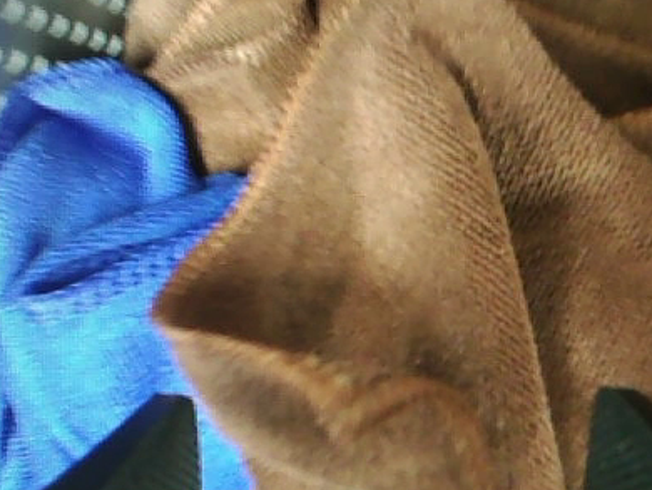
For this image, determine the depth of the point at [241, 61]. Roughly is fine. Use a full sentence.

In this image, the depth of the point at [241, 61] is roughly 0.18 metres.

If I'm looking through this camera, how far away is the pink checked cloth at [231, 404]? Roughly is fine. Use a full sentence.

This image doesn't seem to have a pink checked cloth in it.

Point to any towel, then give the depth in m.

[494, 204], 0.14 metres

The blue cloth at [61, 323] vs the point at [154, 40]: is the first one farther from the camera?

No.

